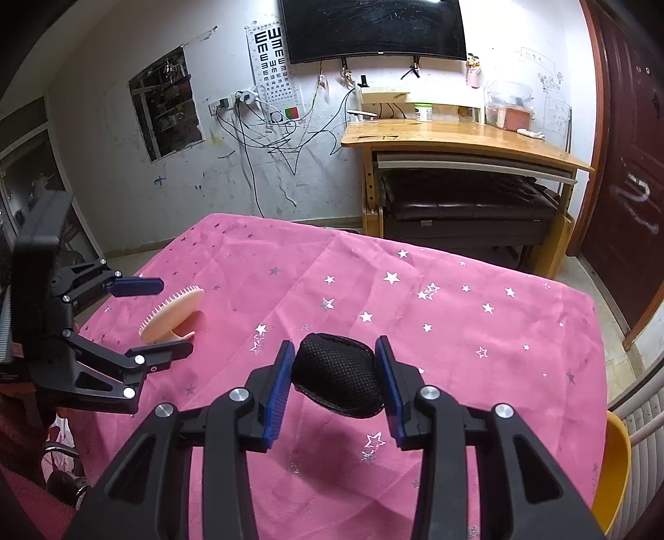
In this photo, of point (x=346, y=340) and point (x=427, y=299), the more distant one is point (x=427, y=299).
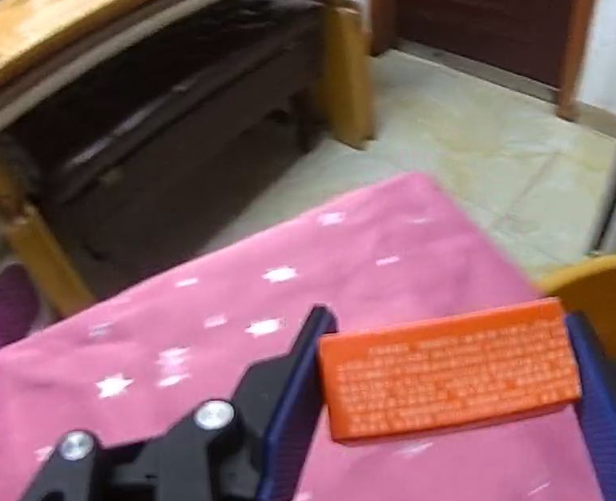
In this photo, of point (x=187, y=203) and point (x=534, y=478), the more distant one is point (x=187, y=203).
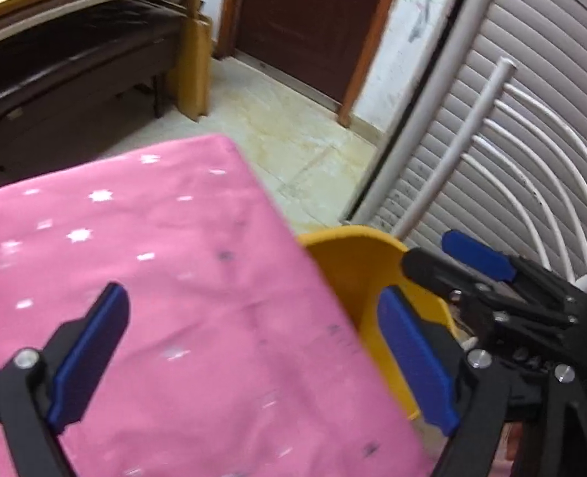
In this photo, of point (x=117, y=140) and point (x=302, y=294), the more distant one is point (x=117, y=140).
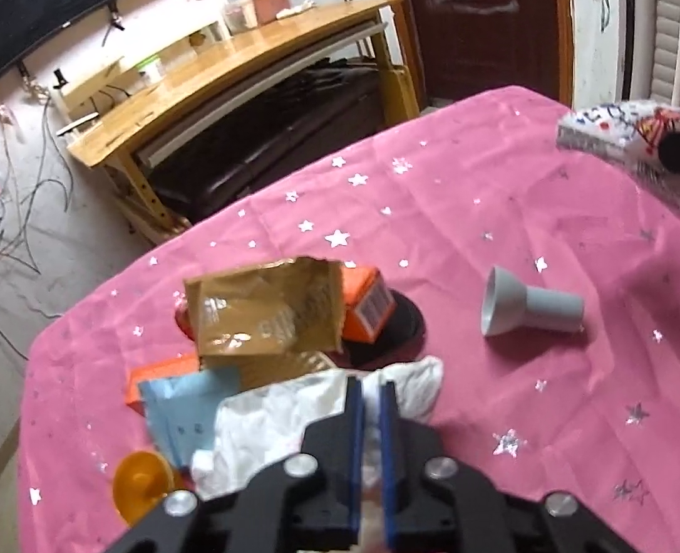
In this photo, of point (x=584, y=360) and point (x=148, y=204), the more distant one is point (x=148, y=204).
